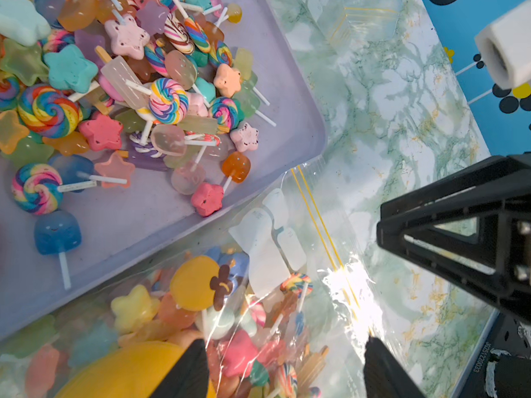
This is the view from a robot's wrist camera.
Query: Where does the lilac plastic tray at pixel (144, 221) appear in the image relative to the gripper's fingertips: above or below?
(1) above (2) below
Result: (1)
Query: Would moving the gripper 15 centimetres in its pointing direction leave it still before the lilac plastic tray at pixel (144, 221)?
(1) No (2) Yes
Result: (1)
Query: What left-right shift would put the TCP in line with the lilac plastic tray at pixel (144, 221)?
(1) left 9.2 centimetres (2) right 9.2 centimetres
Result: (1)
